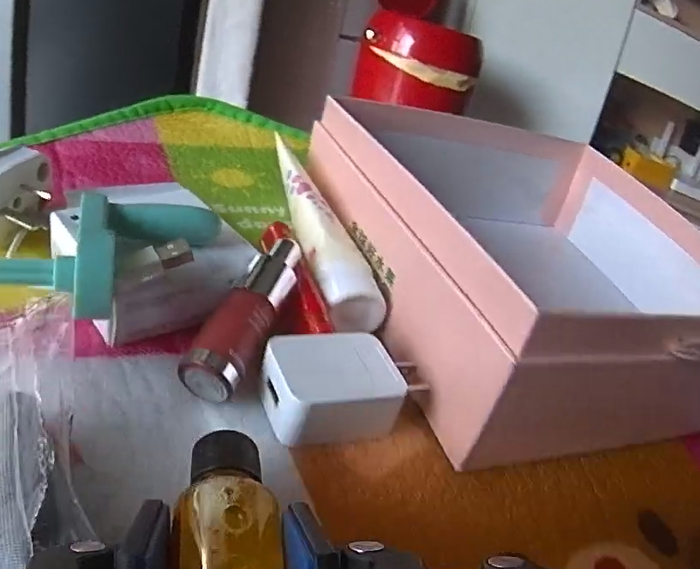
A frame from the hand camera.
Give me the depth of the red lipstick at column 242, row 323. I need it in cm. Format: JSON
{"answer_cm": 22.2}
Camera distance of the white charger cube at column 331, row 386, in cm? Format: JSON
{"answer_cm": 21.3}
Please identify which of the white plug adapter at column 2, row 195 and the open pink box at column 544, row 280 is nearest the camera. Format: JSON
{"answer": "white plug adapter"}
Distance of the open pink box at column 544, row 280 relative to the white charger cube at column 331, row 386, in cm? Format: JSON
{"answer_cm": 19.4}
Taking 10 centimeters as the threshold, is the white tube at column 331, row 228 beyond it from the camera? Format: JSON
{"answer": true}
